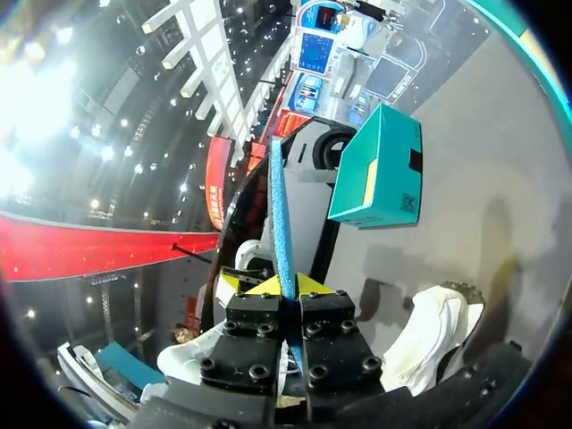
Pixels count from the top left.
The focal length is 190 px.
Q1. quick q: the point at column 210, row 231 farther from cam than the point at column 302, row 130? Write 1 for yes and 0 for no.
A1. 1

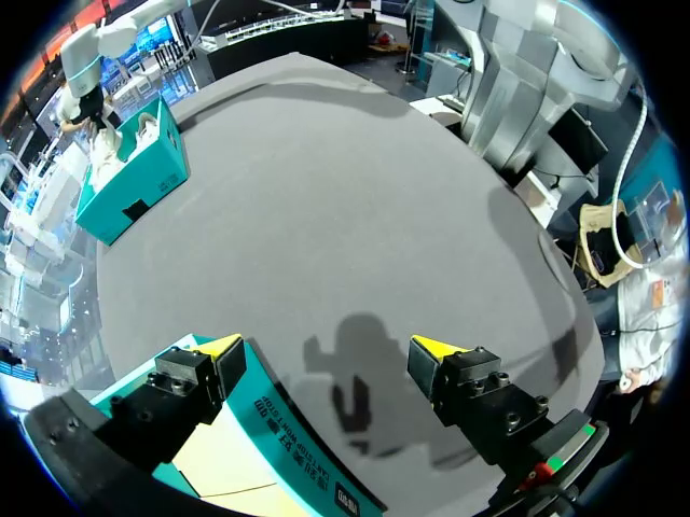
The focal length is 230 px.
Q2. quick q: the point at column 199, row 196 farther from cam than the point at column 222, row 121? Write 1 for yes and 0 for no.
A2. 0

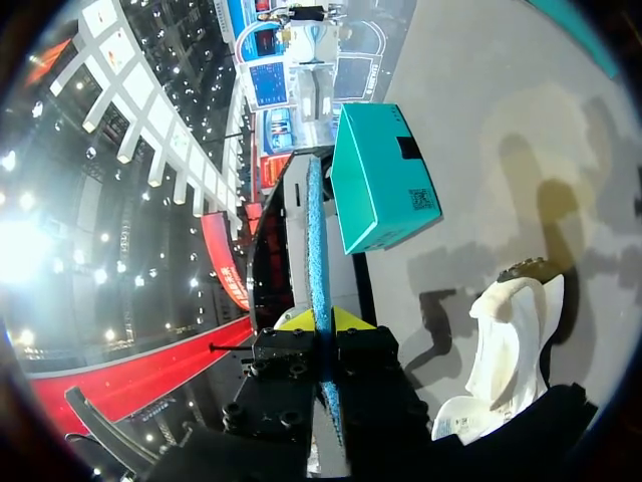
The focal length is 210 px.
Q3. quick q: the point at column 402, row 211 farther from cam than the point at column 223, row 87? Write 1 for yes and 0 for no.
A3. 0

